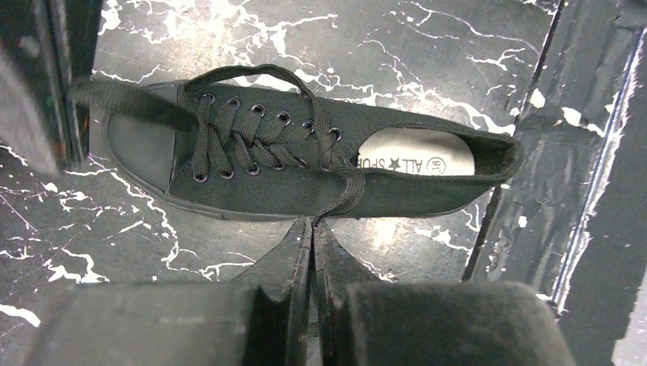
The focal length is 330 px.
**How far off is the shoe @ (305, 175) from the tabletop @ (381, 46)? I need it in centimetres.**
12.4

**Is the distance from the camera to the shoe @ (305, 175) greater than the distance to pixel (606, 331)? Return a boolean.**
false

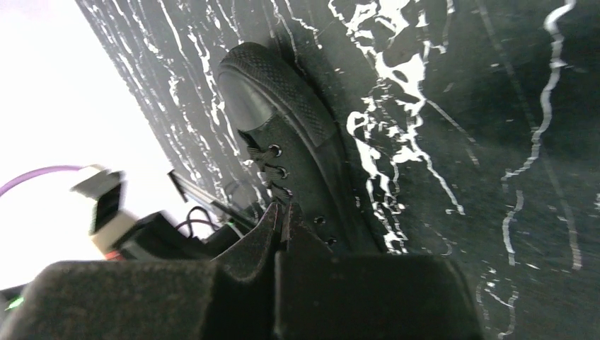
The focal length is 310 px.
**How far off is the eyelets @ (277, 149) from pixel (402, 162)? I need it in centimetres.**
8.2

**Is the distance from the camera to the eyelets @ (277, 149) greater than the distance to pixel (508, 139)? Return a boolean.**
true

